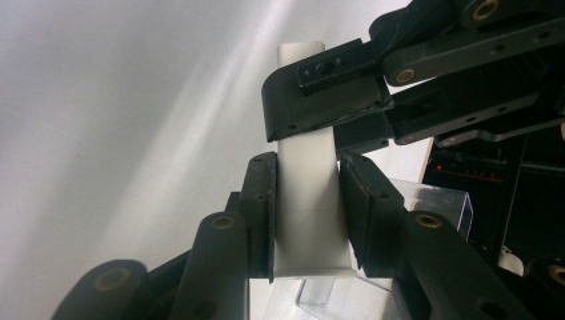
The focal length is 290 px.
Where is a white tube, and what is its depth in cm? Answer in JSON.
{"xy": [312, 255], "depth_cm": 7.7}
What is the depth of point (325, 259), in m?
0.077
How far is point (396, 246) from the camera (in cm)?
7.1
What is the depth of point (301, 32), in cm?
19.5
